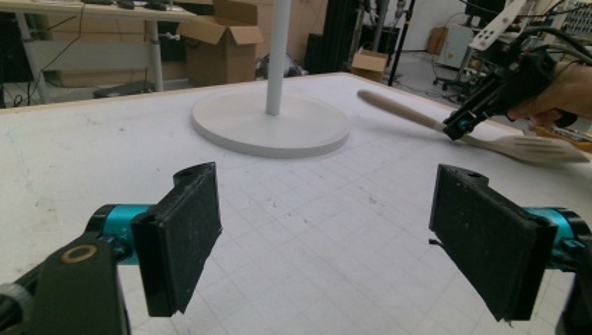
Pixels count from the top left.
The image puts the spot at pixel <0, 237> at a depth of 20 cm.
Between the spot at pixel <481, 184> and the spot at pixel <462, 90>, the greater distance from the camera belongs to the spot at pixel <462, 90>.
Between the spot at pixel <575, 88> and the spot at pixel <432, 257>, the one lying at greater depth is the spot at pixel <575, 88>.
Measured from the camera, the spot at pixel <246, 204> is 25 cm away.
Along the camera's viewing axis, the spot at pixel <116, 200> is 24 cm out.
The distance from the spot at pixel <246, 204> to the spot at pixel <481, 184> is 20 cm.
